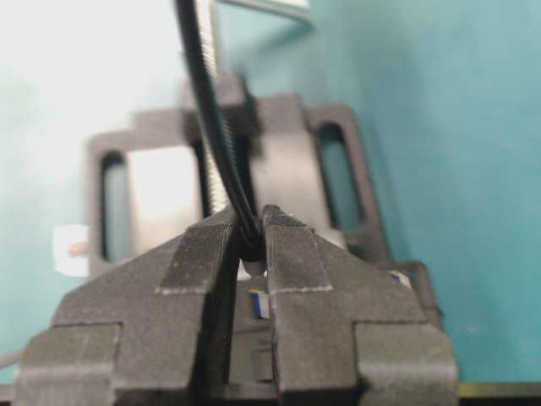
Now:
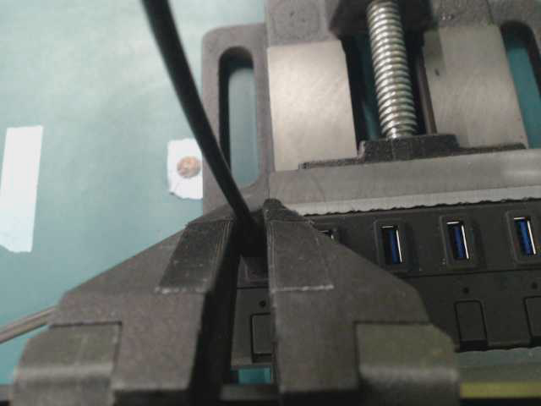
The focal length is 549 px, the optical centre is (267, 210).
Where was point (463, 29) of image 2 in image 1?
[281, 133]
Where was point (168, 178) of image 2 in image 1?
[54, 259]
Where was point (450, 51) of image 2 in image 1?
[271, 150]
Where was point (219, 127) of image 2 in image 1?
[96, 214]
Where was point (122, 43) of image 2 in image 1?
[18, 147]
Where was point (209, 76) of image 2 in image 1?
[89, 173]
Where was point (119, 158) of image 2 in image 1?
[14, 244]
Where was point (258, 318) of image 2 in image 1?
hidden
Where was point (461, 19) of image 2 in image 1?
[281, 124]
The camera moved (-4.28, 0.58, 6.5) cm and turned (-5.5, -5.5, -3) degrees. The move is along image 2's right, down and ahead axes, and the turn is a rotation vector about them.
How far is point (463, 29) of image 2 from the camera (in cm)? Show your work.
Match in image 1: (281, 133)
Lens distortion: small
Without the rotation = (281, 133) rotated by (5.5, 5.5, 3) degrees = (340, 80)
Shift in x = 340 - 463 = -123 px
Pixels from centre = 340 - 267 = 73 px
Depth = (focal length * move right - pixels from centre * move ahead) / shift = (549 * (-4.28) - 73 * 6.5) / (-123) = (-2349.72 - 474.5) / (-123) = -2824.22 / (-123) = 23.0 cm
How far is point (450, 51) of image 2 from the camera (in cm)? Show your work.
Match in image 1: (271, 150)
Lens distortion: small
Without the rotation = (271, 150) rotated by (5.5, 5.5, 3) degrees = (329, 97)
Shift in x = 329 - 450 = -121 px
Pixels from centre = 329 - 267 = 62 px
Depth = (focal length * move right - pixels from centre * move ahead) / shift = (549 * (-4.28) - 62 * 6.5) / (-121) = (-2349.72 - 403) / (-121) = -2752.72 / (-121) = 22.7 cm
